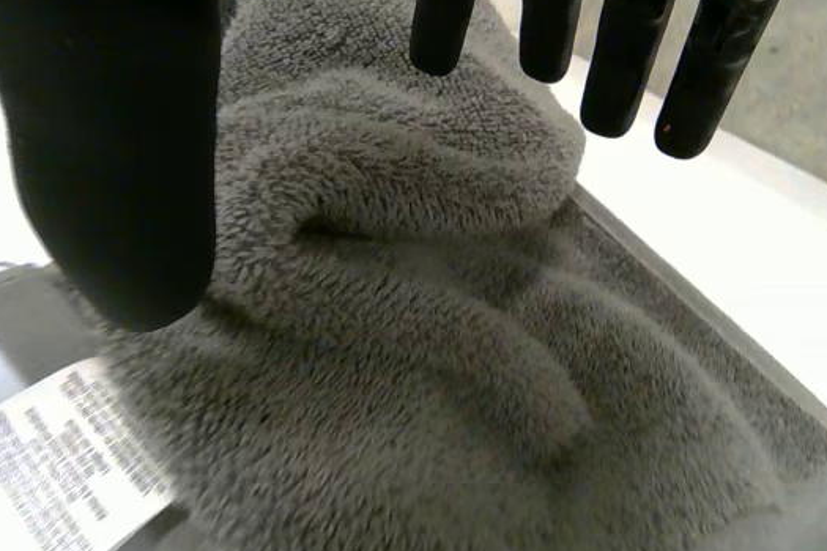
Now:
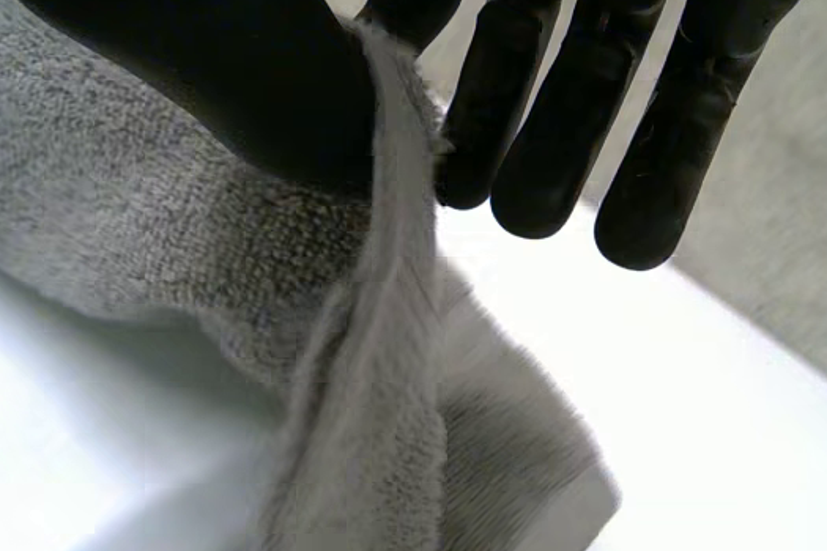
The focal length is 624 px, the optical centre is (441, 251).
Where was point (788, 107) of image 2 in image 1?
out of view
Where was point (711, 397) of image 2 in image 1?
out of view
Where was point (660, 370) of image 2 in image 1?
out of view
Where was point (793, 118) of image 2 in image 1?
out of view
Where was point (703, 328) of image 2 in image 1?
out of view
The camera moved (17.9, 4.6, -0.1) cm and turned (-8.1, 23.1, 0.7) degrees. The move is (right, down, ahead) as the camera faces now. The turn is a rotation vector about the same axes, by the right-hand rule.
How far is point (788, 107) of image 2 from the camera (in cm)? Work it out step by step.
Same point in image 1: out of view, so can't triangulate
Estimated depth ≈ 56.5 cm
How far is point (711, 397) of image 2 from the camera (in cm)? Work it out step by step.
Same point in image 1: out of view, so can't triangulate
Estimated depth ≈ 45.7 cm
